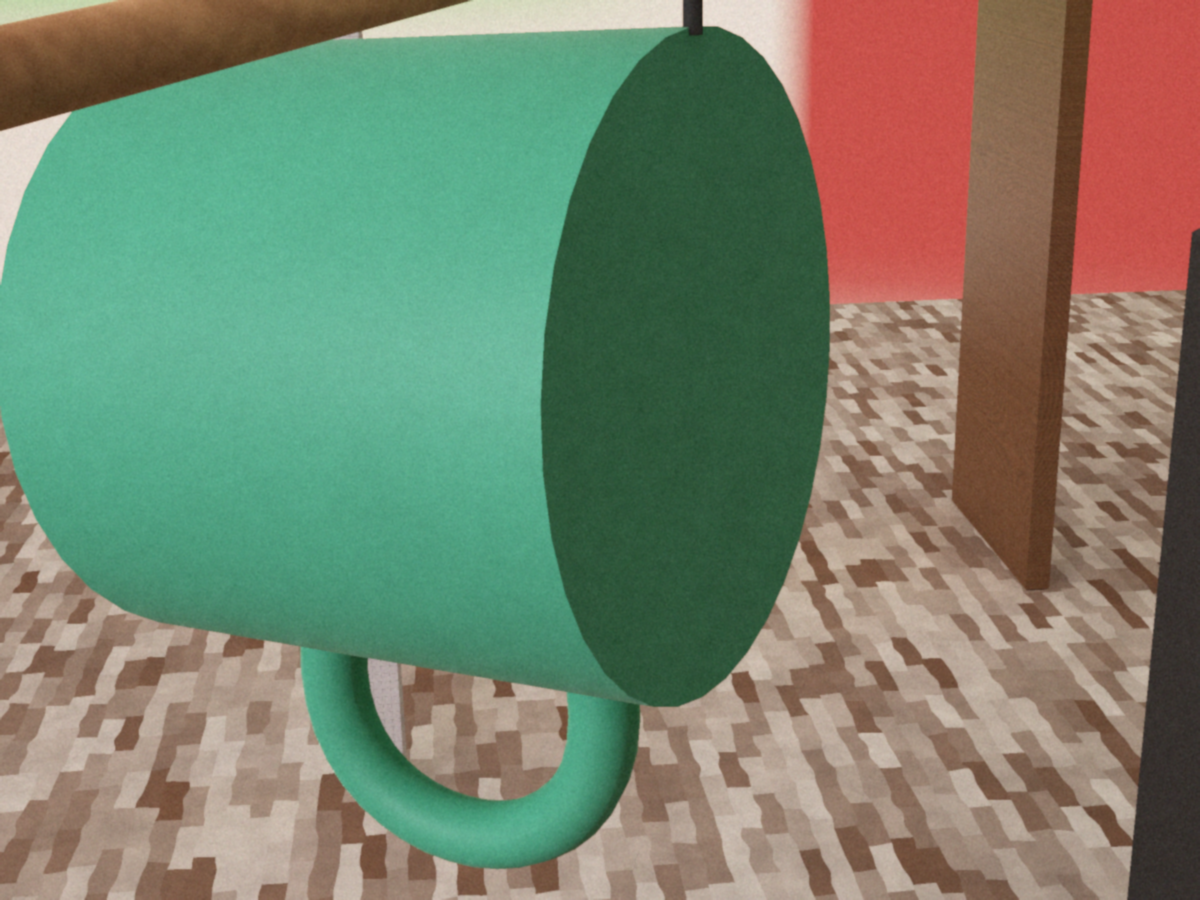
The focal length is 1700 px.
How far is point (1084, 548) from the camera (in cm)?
272.9
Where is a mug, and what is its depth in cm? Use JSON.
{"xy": [436, 379], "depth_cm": 18.0}
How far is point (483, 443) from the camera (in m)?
0.179
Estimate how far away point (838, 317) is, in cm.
414.3
